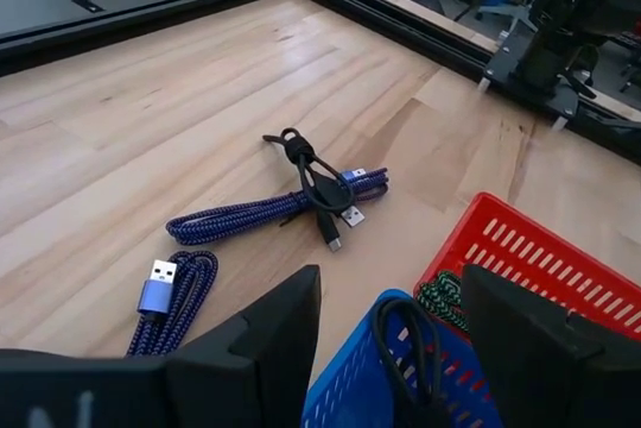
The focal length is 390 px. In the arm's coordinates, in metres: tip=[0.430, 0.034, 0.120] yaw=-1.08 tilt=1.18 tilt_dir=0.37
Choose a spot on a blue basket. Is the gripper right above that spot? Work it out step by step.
Blue basket: at (349, 398)
Spot straight below the gripper: (338, 379)
Gap right in the image ~ 0.019 m
Gap up in the image ~ 0.015 m, after correcting for the viewing angle (in raw pixels, the point is below the landing spot)
Image right, in the arm's axes = (cos(yaw), sin(yaw)) = (cos(-1.08), sin(-1.08)) = (0.471, -0.882)
Image up, in the arm's axes = (-sin(yaw), cos(yaw)) = (0.882, 0.471)
Move = gap right * image right + gap up * image up = 0.019 * (0.471, -0.882) + 0.015 * (0.882, 0.471) = (0.022, -0.010) m
Target = tip + move = (0.430, 0.034) + (0.022, -0.010) = (0.452, 0.024) m
Length of the move = sqrt(0.022**2 + (-0.010)**2) = 0.024 m
Lined up (within 0.02 m)? 0.024 >= 0.02, so no
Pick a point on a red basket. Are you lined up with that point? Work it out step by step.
Red basket: at (500, 241)
Spot straight below the gripper: (338, 379)
Gap right in the image ~ 0.113 m
Gap up in the image ~ 0.114 m
Image right, in the arm's axes = (cos(yaw), sin(yaw)) = (cos(-1.08), sin(-1.08)) = (0.471, -0.882)
Image up, in the arm's axes = (-sin(yaw), cos(yaw)) = (0.882, 0.471)
Move = gap right * image right + gap up * image up = 0.113 * (0.471, -0.882) + 0.114 * (0.882, 0.471) = (0.154, -0.046) m
Target = tip + move = (0.430, 0.034) + (0.154, -0.046) = (0.584, -0.012) m
Length of the move = sqrt(0.154**2 + (-0.046)**2) = 0.161 m
Lined up (within 0.02 m)? 0.161 >= 0.02, so no
